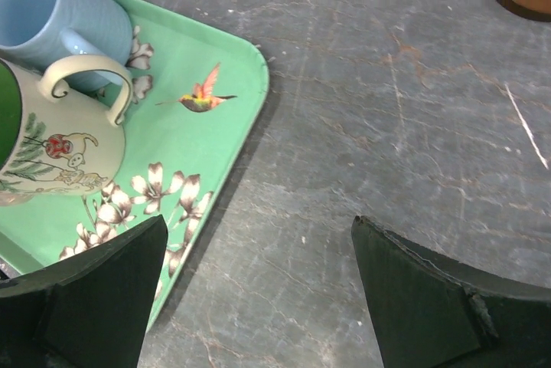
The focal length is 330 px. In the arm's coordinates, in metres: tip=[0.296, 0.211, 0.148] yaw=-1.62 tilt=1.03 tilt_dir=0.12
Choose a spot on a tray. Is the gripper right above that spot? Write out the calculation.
Tray: pixel (183, 142)
Spot straight below the gripper: (304, 222)
Gap right in the picture ≈ -0.115 m
Gap up in the picture ≈ 0.077 m
Picture right, in the arm's axes = (cos(yaw), sin(yaw)) = (cos(-1.62), sin(-1.62)) = (-0.049, -0.999)
Picture up, in the arm's axes = (-sin(yaw), cos(yaw)) = (0.999, -0.049)
Move = gap right · picture right + gap up · picture up = -0.115 · (-0.049, -0.999) + 0.077 · (0.999, -0.049) = (0.083, 0.111) m
Goal = tip + move = (0.296, 0.211) + (0.083, 0.111) = (0.379, 0.322) m
Distance to move = √(0.083² + 0.111²) = 0.139 m
Lined up (within 0.02 m)? 0.139 ≥ 0.02, so no
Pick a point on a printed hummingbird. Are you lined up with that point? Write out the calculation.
Printed hummingbird: pixel (201, 101)
Spot straight below the gripper: (304, 222)
Gap right in the picture ≈ -0.096 m
Gap up in the picture ≈ 0.115 m
Picture right, in the arm's axes = (cos(yaw), sin(yaw)) = (cos(-1.62), sin(-1.62)) = (-0.049, -0.999)
Picture up, in the arm's axes = (-sin(yaw), cos(yaw)) = (0.999, -0.049)
Move = gap right · picture right + gap up · picture up = -0.096 · (-0.049, -0.999) + 0.115 · (0.999, -0.049) = (0.120, 0.090) m
Goal = tip + move = (0.296, 0.211) + (0.120, 0.090) = (0.416, 0.301) m
Distance to move = √(0.120² + 0.090²) = 0.150 m
Lined up (within 0.02 m)? 0.150 ≥ 0.02, so no
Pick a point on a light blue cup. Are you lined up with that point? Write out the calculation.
Light blue cup: pixel (43, 31)
Spot straight below the gripper: (304, 222)
Gap right in the picture ≈ -0.194 m
Gap up in the picture ≈ 0.155 m
Picture right, in the arm's axes = (cos(yaw), sin(yaw)) = (cos(-1.62), sin(-1.62)) = (-0.049, -0.999)
Picture up, in the arm's axes = (-sin(yaw), cos(yaw)) = (0.999, -0.049)
Move = gap right · picture right + gap up · picture up = -0.194 · (-0.049, -0.999) + 0.155 · (0.999, -0.049) = (0.164, 0.186) m
Goal = tip + move = (0.296, 0.211) + (0.164, 0.186) = (0.460, 0.397) m
Distance to move = √(0.164² + 0.186²) = 0.248 m
Lined up (within 0.02 m)? 0.248 ≥ 0.02, so no
